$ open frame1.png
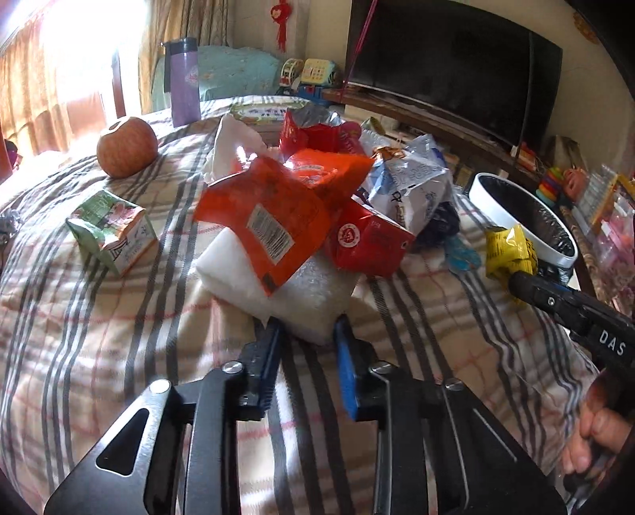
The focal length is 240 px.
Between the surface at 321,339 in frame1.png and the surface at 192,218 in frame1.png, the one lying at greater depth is the surface at 192,218 in frame1.png.
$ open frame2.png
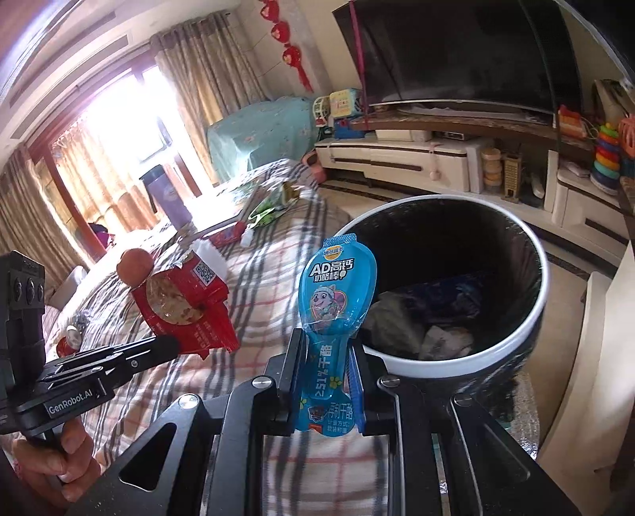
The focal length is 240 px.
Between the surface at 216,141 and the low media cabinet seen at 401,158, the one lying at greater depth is the surface at 216,141.
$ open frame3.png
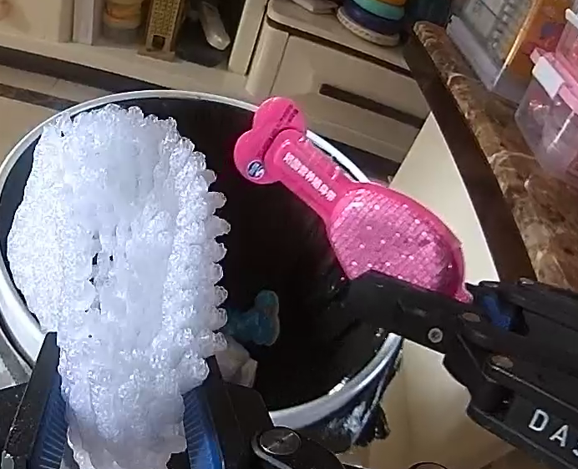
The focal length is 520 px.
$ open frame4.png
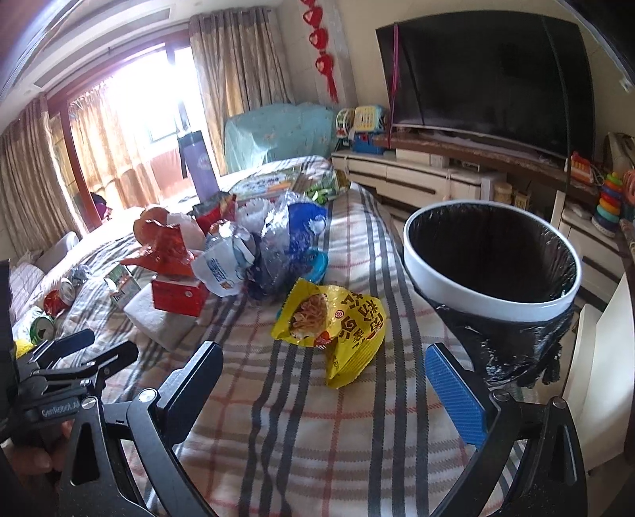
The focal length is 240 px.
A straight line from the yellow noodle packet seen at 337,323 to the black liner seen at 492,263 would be 0.26 metres long.
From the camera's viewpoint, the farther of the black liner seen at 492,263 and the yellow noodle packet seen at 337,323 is the black liner.
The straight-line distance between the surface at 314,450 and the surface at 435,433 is 0.07 metres.
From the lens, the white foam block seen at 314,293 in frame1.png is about 0.12 metres away.
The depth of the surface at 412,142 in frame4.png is 1.13 metres.
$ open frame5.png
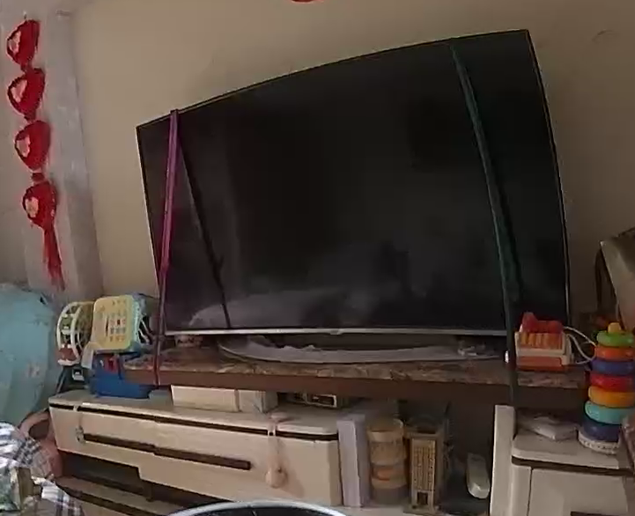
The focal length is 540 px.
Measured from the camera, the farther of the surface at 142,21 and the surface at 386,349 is the surface at 142,21.
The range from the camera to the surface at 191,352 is 1.62 metres.
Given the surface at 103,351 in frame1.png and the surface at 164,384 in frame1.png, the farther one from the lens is the surface at 103,351 in frame1.png.
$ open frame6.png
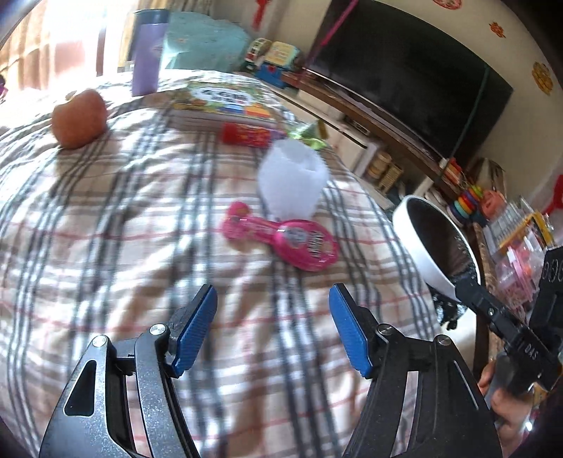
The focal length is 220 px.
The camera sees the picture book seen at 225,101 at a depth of 0.31 metres.
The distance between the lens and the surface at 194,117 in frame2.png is 1.82 metres.
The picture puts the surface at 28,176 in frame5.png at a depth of 2.14 metres.
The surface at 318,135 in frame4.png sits 1.66 metres from the camera.
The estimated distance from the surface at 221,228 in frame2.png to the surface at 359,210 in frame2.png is 1.03 metres.
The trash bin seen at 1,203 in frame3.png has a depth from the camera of 0.19 metres.
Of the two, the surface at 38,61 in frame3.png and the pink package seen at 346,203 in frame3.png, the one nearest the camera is the pink package seen at 346,203 in frame3.png.
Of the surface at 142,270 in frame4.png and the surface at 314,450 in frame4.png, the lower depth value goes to the surface at 314,450 in frame4.png.
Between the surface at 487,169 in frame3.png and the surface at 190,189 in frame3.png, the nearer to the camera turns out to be the surface at 190,189 in frame3.png.
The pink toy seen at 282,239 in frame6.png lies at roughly 0.18 metres from the camera.
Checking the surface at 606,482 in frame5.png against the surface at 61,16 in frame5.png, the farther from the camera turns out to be the surface at 61,16 in frame5.png.
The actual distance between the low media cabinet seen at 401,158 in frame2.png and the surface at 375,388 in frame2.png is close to 1.26 metres.
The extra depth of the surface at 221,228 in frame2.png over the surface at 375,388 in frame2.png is 0.33 metres.
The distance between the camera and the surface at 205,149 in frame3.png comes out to 0.31 metres.
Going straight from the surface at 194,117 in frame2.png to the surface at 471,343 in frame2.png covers 2.69 metres.
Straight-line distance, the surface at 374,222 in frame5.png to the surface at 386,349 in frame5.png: 0.32 metres.
